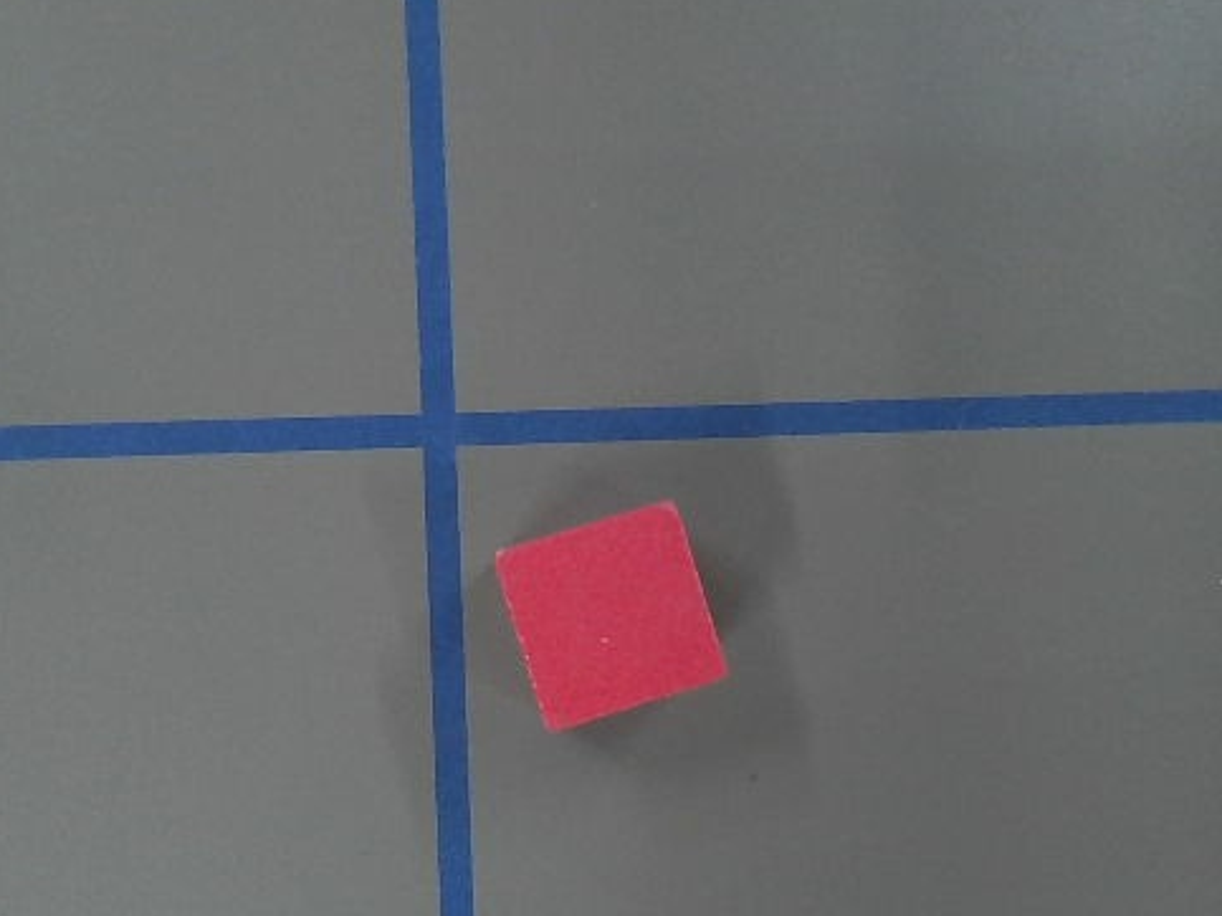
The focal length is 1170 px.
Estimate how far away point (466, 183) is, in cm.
34.7
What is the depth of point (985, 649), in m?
0.359
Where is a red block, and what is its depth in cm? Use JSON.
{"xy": [608, 598], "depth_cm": 30.1}
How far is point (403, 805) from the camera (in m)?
0.350
